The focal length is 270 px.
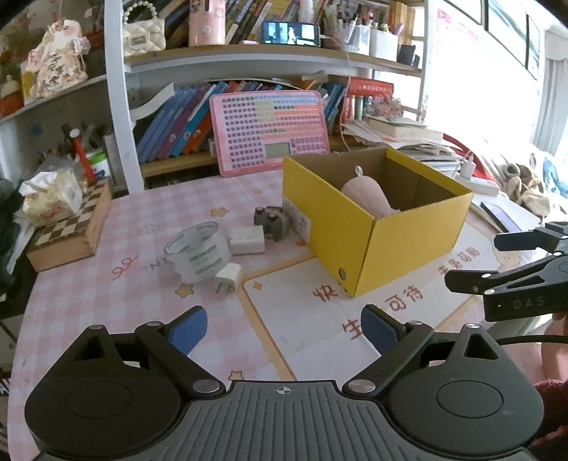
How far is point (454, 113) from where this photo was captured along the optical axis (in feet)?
4.000

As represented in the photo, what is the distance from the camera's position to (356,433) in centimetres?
4.3

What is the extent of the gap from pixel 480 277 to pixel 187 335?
188 mm

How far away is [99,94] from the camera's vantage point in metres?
0.576

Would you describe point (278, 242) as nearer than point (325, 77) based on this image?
Yes

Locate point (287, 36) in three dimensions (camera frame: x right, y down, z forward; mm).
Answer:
(6, -530, 520)

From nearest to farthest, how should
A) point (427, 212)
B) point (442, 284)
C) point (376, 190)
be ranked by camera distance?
point (427, 212) → point (442, 284) → point (376, 190)

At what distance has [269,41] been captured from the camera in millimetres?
520

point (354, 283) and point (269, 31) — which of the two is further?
point (269, 31)

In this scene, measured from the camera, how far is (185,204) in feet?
1.683

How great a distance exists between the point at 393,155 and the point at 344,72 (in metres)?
0.625

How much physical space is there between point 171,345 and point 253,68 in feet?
2.867

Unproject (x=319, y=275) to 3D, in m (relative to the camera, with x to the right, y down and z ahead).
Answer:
(0.047, 0.042, 0.358)

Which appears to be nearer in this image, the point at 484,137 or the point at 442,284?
the point at 442,284

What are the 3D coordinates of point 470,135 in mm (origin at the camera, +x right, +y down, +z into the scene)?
(1124, -659, 1214)

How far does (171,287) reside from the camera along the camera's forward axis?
33.2cm

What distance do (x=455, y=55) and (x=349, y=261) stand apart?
5.233 ft

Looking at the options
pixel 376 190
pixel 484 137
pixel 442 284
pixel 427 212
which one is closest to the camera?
pixel 427 212

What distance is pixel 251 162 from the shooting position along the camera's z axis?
2.083 feet

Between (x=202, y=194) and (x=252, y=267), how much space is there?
0.264 meters

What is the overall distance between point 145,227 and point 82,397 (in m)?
0.458

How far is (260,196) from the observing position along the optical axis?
538mm

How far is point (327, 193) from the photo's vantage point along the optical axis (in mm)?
321
